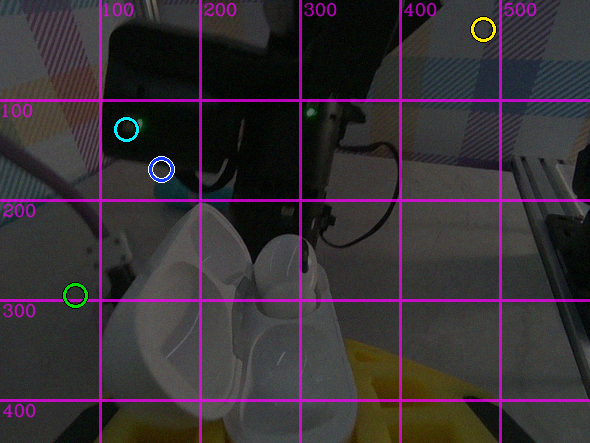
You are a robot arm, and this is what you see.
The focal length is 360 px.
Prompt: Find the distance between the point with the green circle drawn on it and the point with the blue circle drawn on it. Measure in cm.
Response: 32.1

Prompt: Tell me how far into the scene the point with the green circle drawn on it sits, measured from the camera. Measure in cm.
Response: 39.7

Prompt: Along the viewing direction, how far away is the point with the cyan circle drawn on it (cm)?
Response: 16.5

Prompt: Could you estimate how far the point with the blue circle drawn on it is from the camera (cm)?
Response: 66.4

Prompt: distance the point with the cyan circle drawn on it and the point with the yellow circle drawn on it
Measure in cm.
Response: 62.8

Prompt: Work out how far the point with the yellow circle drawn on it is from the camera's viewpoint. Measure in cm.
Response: 57.9

